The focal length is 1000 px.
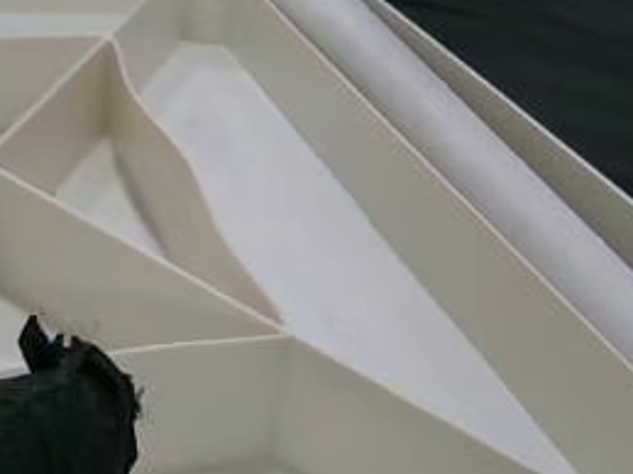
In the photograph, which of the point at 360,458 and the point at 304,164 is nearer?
the point at 360,458

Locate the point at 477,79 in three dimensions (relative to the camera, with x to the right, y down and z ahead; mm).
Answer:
(56, -54, 343)

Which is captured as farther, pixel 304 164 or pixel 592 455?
pixel 304 164

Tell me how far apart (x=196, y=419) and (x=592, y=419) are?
9.2 cm

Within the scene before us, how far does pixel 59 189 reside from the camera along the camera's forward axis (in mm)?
292

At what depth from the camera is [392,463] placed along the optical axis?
0.206 meters

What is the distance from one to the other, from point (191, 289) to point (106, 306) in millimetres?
25

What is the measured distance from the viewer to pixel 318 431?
0.213 meters

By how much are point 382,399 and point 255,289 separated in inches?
2.34

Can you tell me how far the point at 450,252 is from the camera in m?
0.280

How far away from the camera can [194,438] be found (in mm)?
212

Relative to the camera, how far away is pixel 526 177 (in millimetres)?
287

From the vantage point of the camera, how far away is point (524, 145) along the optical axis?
1.016ft

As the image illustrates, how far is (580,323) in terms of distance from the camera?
0.785ft

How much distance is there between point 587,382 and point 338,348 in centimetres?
6.3

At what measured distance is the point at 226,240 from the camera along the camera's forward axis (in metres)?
0.274

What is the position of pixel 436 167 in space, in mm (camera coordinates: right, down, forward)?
(37, -21, 302)

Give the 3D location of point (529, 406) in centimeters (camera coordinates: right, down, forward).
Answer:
(5.3, 4.2, 24.1)

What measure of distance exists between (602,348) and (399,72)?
5.64 inches

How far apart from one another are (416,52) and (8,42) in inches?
5.59
